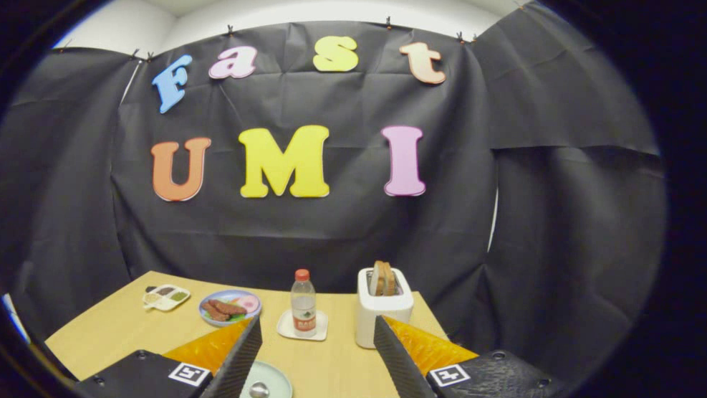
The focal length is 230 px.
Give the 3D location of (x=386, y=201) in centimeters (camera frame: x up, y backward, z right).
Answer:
(-0.8, -85.0, 12.2)

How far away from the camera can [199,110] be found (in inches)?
29.03

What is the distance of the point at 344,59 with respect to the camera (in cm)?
81.6

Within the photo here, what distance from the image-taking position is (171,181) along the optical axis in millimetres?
734

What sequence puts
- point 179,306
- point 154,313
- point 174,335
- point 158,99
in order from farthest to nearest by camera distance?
point 158,99 → point 179,306 → point 154,313 → point 174,335

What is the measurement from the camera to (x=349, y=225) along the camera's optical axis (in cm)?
84.0

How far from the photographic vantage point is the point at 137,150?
0.687 meters

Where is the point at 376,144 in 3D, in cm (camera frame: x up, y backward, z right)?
(23.3, -84.1, 8.9)

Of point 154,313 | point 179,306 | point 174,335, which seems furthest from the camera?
point 179,306

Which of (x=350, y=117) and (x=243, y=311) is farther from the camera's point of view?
(x=350, y=117)

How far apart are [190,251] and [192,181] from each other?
336 millimetres

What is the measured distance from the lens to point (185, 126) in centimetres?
73.1

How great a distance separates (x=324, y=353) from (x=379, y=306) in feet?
0.670

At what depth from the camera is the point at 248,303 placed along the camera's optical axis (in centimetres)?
59.7

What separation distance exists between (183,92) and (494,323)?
1.743 metres

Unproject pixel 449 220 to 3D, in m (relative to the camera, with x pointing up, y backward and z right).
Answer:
(-0.090, -0.857, 0.383)

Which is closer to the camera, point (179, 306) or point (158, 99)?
point (179, 306)

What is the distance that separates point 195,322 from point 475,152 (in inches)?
46.96

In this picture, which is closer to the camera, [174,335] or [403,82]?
[174,335]

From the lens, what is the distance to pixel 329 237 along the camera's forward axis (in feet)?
2.735

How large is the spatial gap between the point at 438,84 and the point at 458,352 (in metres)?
1.066

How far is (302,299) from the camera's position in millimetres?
468

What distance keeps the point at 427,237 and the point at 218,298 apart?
808 mm
